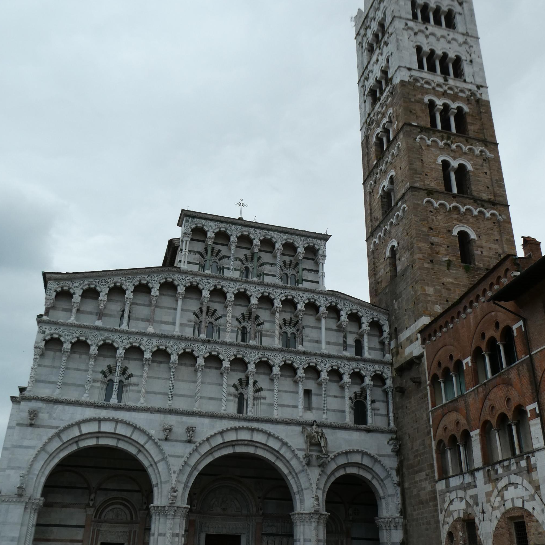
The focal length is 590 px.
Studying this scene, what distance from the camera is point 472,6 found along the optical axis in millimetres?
35844

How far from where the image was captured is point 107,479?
2284 cm

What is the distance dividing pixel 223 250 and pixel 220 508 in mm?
10822

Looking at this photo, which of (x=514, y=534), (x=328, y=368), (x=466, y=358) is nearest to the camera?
(x=514, y=534)

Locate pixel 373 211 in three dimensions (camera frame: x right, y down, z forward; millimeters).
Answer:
(5289, -3226, 31147)

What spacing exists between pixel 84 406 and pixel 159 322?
4.43 m

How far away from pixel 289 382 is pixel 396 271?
761cm

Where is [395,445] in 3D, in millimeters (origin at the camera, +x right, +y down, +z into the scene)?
(4845, 6847, 23406)

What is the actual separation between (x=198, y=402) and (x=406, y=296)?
32.7 ft

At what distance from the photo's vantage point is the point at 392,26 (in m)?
33.3

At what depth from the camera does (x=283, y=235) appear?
27129 mm

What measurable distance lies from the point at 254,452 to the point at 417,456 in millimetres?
6176

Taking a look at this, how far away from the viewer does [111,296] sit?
2345 cm

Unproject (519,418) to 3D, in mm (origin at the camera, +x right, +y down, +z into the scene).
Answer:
(7141, 4228, 17099)

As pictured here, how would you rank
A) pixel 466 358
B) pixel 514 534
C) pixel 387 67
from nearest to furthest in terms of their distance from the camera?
1. pixel 514 534
2. pixel 466 358
3. pixel 387 67

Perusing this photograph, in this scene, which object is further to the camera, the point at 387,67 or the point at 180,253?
the point at 387,67

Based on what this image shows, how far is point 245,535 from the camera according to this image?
2348cm

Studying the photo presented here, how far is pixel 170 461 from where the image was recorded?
68.0 feet

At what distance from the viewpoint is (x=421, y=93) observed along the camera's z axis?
30721mm

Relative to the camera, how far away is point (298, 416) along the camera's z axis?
23129 mm

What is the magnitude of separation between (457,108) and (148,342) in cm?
2028

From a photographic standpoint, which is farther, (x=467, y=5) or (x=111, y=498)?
(x=467, y=5)

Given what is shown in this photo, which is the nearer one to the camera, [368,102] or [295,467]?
[295,467]
